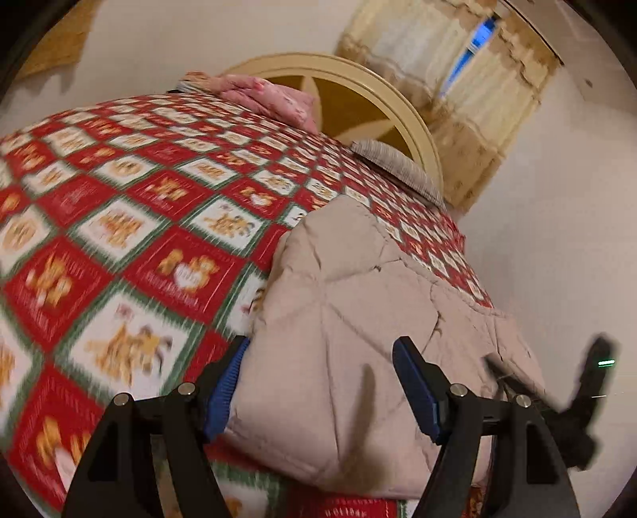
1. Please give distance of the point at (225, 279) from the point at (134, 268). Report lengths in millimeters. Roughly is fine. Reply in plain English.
From the point at (225, 279) to the point at (134, 268) it is 83 mm.
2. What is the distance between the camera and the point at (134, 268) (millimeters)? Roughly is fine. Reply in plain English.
The point at (134, 268) appears at a camera distance of 158 mm.
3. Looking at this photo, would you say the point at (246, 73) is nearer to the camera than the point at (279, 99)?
no
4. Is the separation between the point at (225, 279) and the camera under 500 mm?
yes
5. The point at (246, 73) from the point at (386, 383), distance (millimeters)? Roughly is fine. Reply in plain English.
The straight-line distance between the point at (246, 73) and the point at (386, 383) is 1743 mm.
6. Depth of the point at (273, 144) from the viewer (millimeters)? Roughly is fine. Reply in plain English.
Looking through the camera, the point at (273, 144) is about 614 mm away.
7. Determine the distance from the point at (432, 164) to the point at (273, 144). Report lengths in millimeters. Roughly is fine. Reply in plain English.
distance from the point at (432, 164) to the point at (273, 144) is roughly 1235 mm
